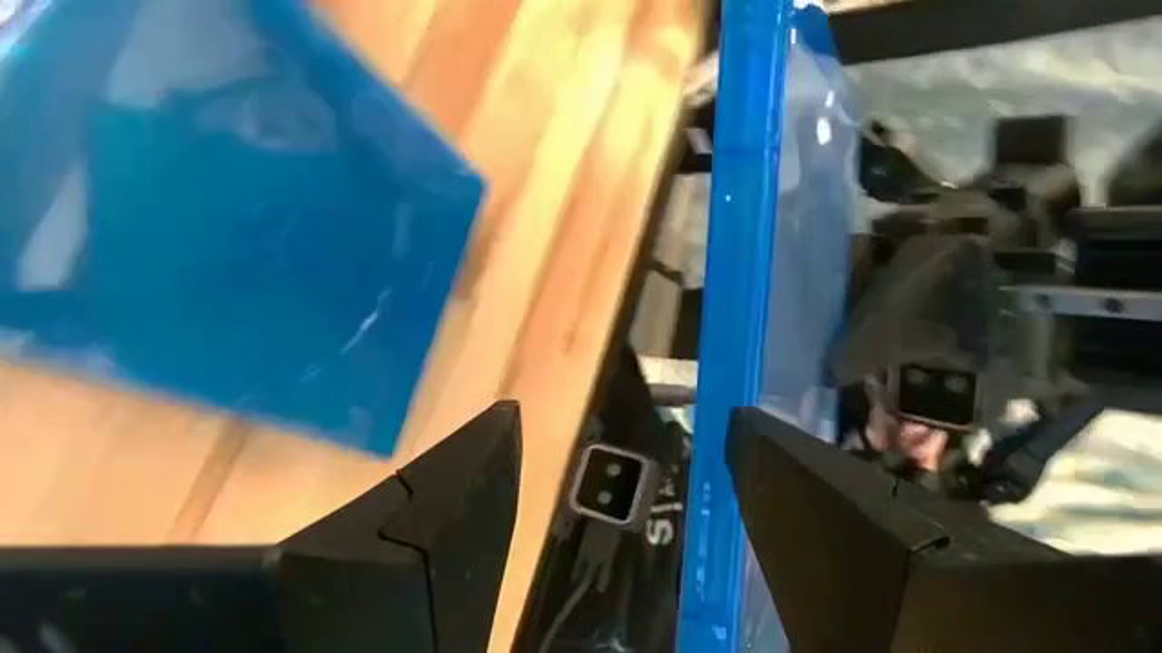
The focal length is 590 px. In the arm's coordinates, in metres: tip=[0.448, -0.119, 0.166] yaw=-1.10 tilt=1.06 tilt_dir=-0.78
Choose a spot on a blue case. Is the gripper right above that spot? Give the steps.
Blue case: pixel (240, 205)
Going straight down, the gripper lands at: (216, 376)
Gap right in the image ≈ 0.008 m
Gap up in the image ≈ 0.054 m
Image right, in the arm's axes = (cos(yaw), sin(yaw)) = (cos(-1.10), sin(-1.10)) = (0.454, -0.891)
Image up, in the arm's axes = (-sin(yaw), cos(yaw)) = (0.891, 0.454)
Move = gap right × image right + gap up × image up = 0.008 × (0.454, -0.891) + 0.054 × (0.891, 0.454) = (0.052, 0.017) m
Target = tip + move = (0.448, -0.119) + (0.052, 0.017) = (0.500, -0.102) m
Length of the move = √(0.052² + 0.017²) = 0.055 m
Lined up (within 0.02 m)? 0.055 ≥ 0.02, so no
